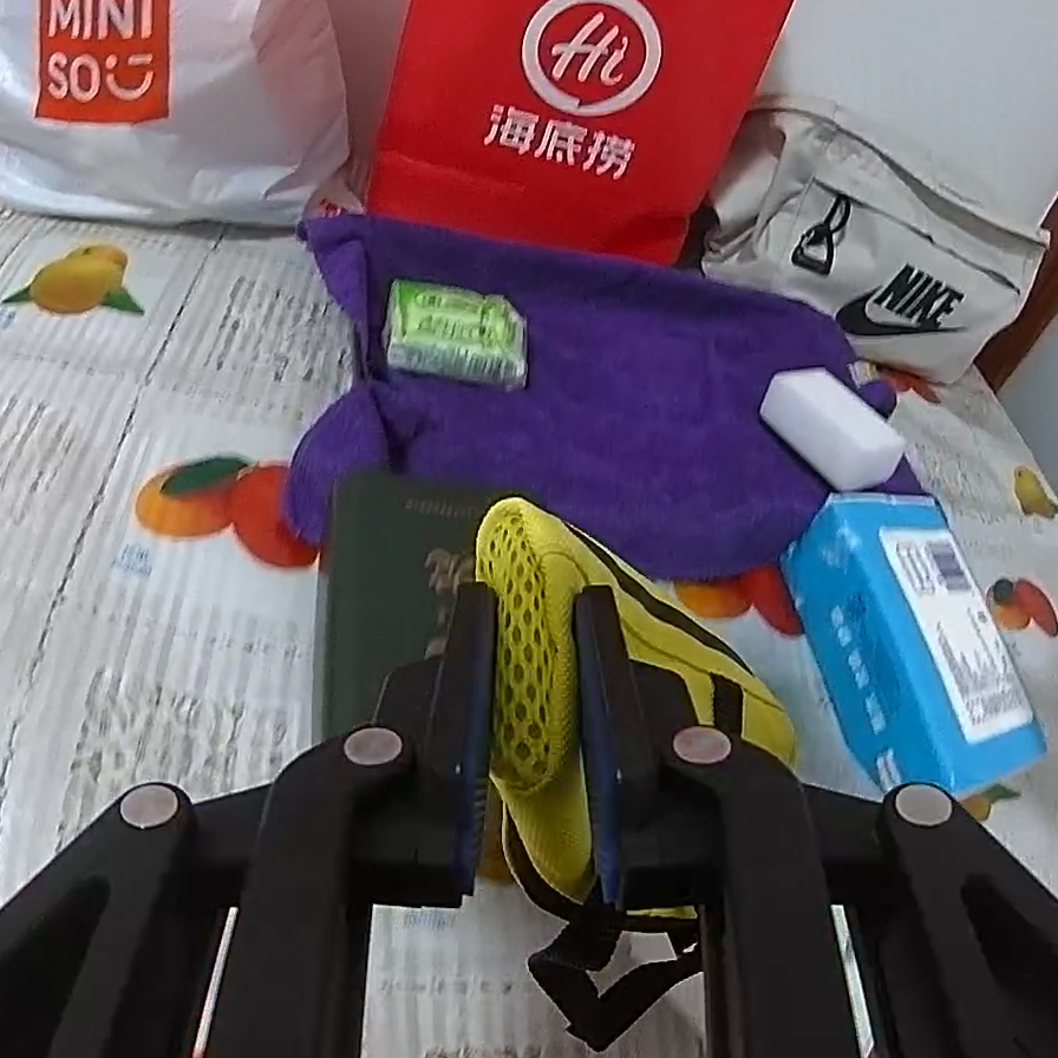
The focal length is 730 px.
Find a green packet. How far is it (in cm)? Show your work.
Location: (459, 334)
Endpoints: (385, 322), (524, 344)
Apparent span = sqrt((524 - 385)^2 + (344 - 322)^2) = 141 px
True span ≈ 7.4 cm
Distance = focal length * true span / apparent span = 730 * 7.4 / 141 = 38.3 cm
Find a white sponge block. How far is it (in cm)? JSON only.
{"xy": [808, 409], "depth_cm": 40.8}
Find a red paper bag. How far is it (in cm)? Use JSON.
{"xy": [590, 31], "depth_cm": 39.2}
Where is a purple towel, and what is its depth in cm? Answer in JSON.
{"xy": [637, 436], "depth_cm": 39.7}
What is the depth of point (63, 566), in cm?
23.8
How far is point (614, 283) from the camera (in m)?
0.469
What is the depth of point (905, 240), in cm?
50.0
